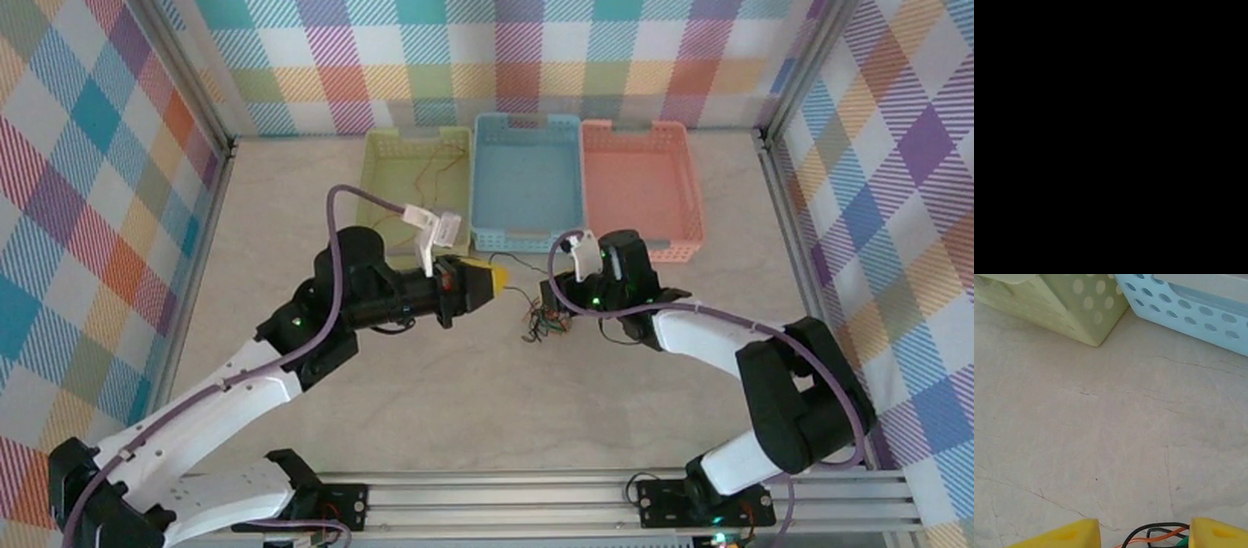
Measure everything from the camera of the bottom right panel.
Is the blue basket at (x=1245, y=315) leftwards compared to the claw?
No.
How far ahead of the fingertips is the yellow-green basket at (x=1049, y=276), measured along the gripper's pointing direction in cm?
13.0
Tell me which way, left or right, the TCP should go for the yellow-green basket at (x=1049, y=276).
left
What distance along the pointing axis separates the jaws from the blue basket at (x=1245, y=315) in cm?
9.2
